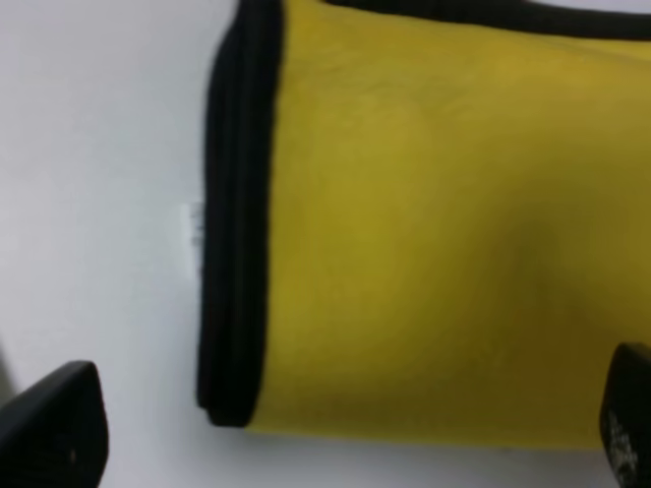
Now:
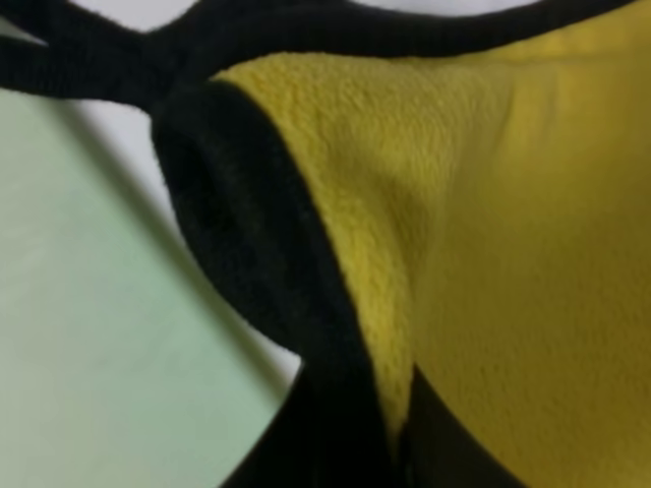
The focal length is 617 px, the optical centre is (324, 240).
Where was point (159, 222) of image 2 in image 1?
out of view
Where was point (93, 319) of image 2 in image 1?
out of view
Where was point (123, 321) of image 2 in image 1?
out of view
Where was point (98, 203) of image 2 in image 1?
out of view
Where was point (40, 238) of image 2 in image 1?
out of view
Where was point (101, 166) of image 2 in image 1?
out of view
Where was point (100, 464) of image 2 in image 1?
out of view
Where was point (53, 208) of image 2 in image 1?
out of view
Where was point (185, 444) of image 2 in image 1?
out of view
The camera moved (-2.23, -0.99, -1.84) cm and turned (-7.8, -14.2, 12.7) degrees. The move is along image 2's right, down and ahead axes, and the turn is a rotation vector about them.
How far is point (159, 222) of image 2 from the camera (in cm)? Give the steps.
In image 1: out of view, so can't triangulate
Depth by eye: about 22.9 cm
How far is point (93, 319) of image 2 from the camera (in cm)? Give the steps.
In image 1: out of view, so can't triangulate
Depth by eye: about 23.6 cm
